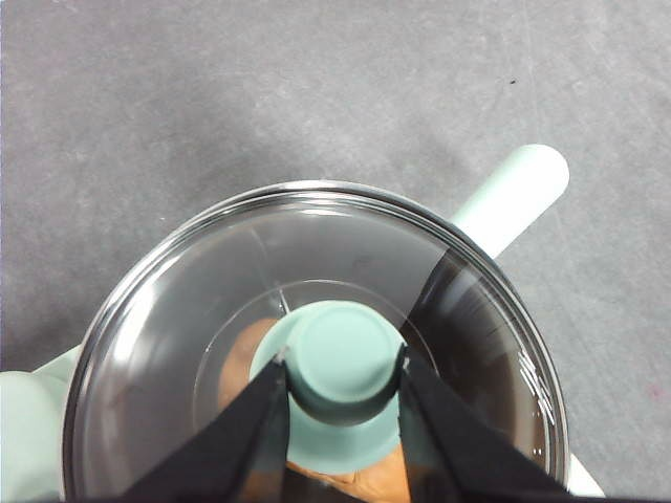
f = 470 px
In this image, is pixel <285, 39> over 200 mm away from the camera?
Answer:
Yes
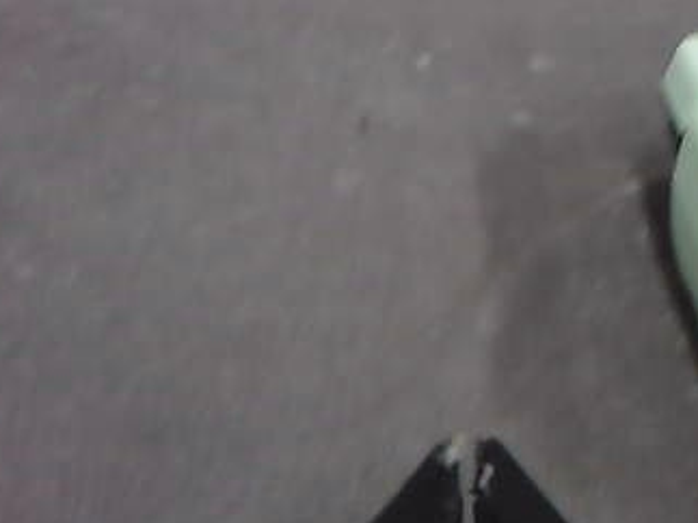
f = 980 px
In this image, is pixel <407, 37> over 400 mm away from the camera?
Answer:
Yes
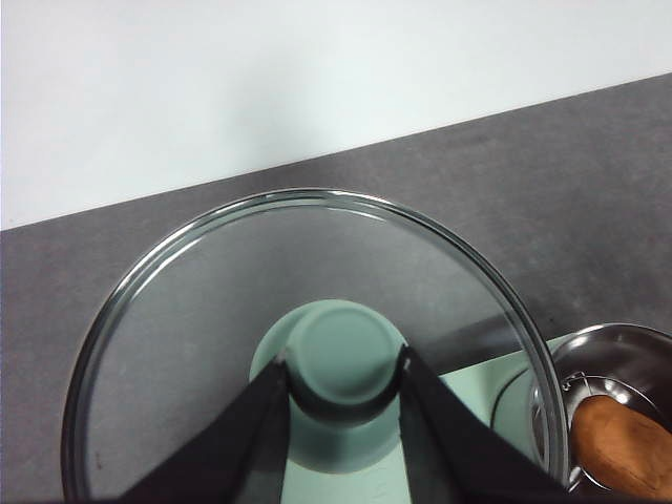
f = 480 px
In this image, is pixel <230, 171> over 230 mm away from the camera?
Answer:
Yes
